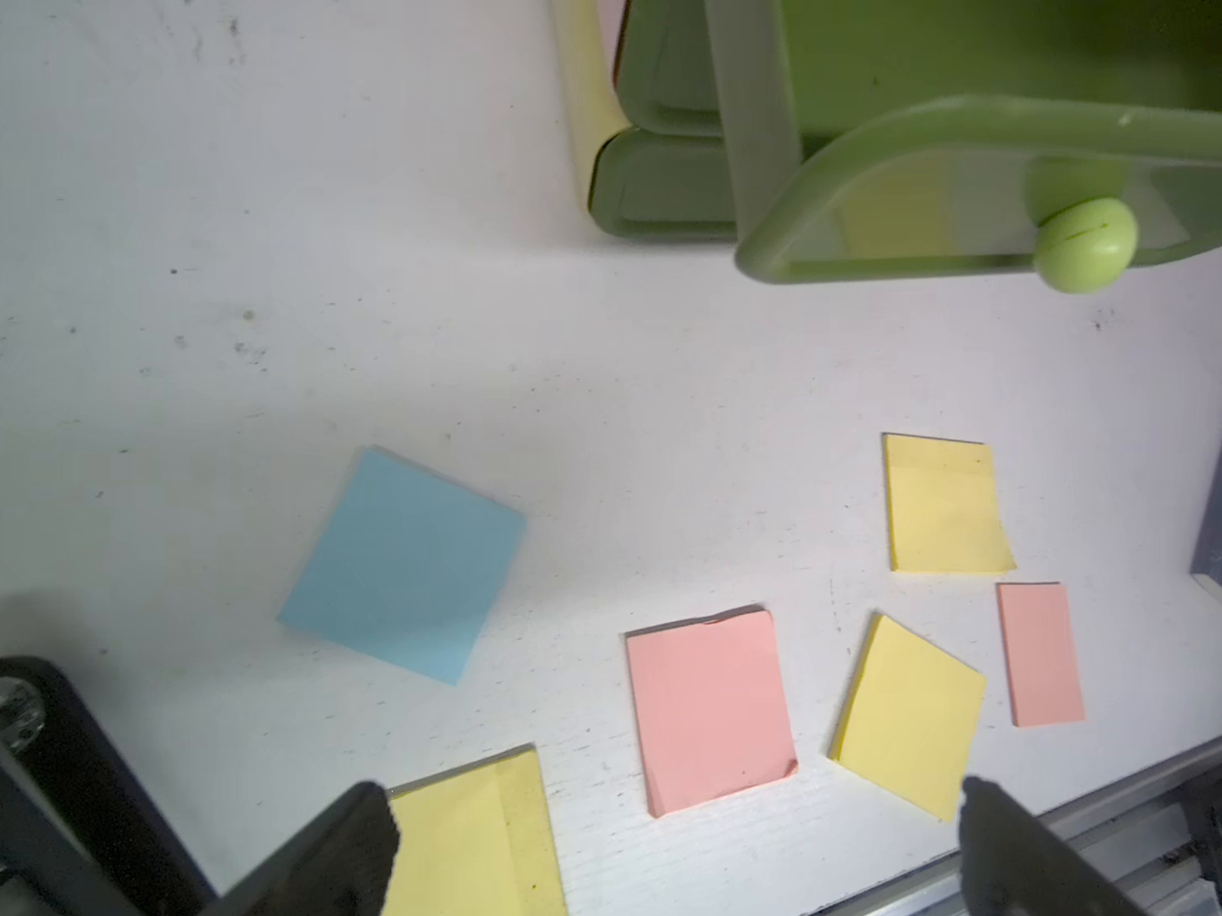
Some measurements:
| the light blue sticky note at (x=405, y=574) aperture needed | 76 mm. |
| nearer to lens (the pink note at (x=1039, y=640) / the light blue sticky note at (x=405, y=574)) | The light blue sticky note. |
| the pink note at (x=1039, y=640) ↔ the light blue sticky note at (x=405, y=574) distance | 356 mm. |
